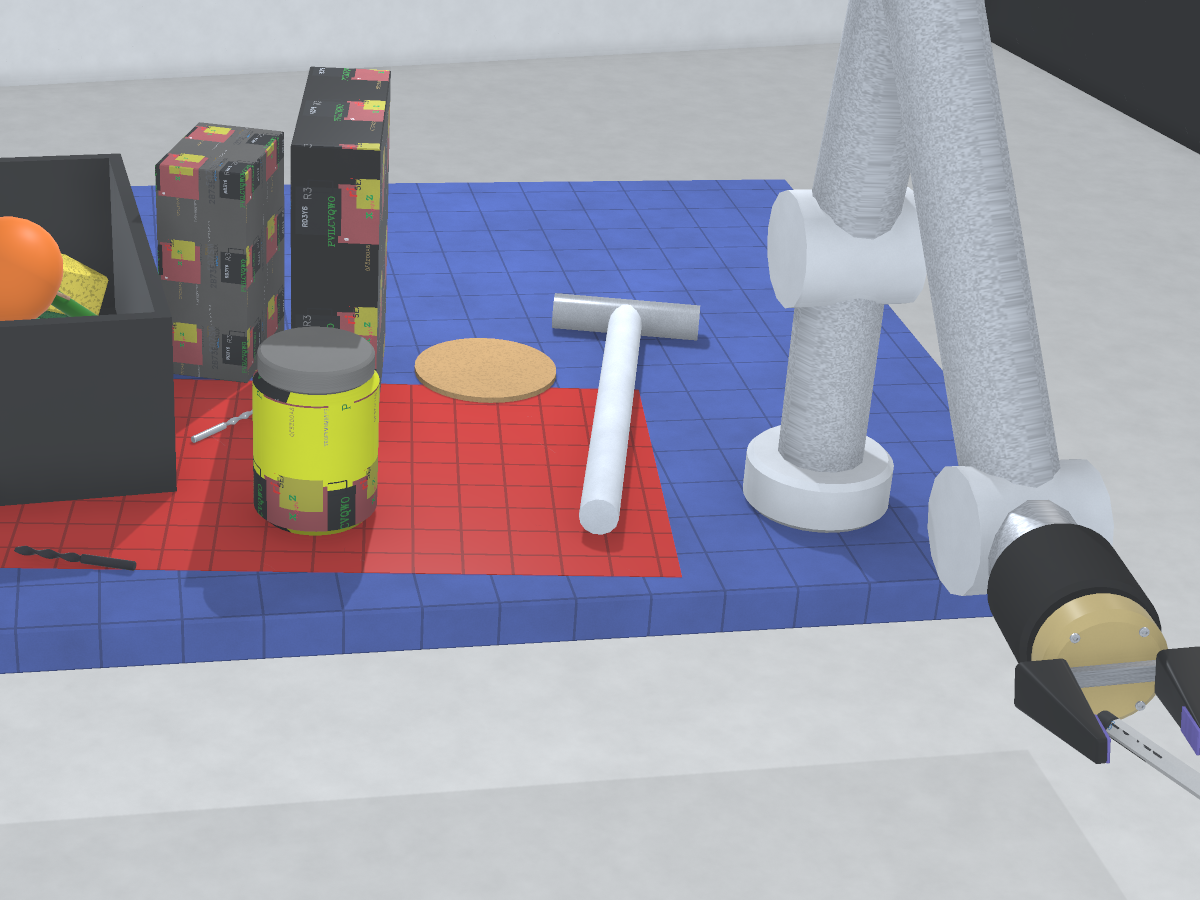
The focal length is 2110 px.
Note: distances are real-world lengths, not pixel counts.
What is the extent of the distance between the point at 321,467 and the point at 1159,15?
3.98 metres

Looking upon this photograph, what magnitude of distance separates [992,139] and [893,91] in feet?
0.27

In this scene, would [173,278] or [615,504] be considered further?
[173,278]

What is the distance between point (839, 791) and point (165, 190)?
1.35 meters

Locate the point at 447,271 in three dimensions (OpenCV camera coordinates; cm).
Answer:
(-12.2, -14.3, 169.2)

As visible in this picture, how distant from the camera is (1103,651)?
1.02 meters

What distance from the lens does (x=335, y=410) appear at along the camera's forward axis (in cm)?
125.6

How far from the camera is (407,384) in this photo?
1.50m

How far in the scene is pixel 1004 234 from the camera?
3.784 ft

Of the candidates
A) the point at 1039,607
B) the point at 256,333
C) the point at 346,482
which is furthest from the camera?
the point at 256,333

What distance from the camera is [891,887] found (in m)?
2.35

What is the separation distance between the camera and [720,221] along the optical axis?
6.016 feet

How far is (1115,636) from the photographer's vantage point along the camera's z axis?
3.353ft

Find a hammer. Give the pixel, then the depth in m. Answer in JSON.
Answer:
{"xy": [616, 386], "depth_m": 1.458}

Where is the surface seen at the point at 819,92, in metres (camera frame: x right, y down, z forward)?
(0.519, -0.845, 4.998)

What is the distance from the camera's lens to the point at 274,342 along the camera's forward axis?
128.0cm

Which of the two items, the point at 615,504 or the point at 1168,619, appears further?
the point at 1168,619

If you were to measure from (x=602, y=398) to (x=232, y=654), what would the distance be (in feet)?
1.14
